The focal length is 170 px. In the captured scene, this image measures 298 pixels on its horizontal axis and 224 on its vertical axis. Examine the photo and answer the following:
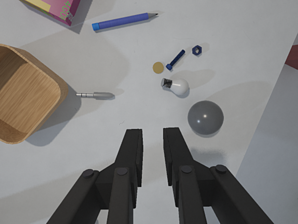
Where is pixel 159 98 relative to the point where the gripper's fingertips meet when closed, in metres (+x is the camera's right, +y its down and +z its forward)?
(0.018, -0.044, 0.223)

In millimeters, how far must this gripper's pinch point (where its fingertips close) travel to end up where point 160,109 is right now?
230

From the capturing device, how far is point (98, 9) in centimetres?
29.3

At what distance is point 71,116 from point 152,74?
0.553ft

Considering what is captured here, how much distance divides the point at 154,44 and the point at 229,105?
20.8cm

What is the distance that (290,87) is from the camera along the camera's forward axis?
4.482 ft

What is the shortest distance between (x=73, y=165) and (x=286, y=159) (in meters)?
1.80

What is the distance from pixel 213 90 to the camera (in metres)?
0.37

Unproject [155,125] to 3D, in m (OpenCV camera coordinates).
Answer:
(0.013, 0.027, 0.356)

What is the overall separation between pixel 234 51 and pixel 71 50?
31.5cm

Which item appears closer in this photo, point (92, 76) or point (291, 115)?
point (92, 76)

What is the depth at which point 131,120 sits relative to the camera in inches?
13.54

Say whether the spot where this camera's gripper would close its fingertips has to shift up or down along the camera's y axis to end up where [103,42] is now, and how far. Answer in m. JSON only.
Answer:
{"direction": "up", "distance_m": 0.140}

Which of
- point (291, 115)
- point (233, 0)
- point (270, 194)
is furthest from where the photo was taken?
point (270, 194)

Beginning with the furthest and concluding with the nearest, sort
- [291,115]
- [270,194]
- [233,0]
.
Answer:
[270,194]
[291,115]
[233,0]

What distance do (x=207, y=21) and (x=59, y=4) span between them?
0.26 metres

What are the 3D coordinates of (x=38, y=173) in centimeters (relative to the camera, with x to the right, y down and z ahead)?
(-20.8, 11.6, 32.8)

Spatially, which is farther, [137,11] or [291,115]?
[291,115]

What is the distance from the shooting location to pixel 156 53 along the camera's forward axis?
327 millimetres

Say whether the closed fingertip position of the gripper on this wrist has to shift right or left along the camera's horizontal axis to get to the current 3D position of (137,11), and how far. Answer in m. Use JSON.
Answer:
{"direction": "left", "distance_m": 0.024}

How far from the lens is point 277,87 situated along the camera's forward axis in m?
1.34

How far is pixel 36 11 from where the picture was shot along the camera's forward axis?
10.88 inches

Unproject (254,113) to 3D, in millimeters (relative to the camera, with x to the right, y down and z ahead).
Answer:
(241, 3, 399)

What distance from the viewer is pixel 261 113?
403mm

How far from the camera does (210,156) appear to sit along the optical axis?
1.307ft

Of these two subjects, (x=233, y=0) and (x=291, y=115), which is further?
(x=291, y=115)

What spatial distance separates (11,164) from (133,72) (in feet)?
0.91
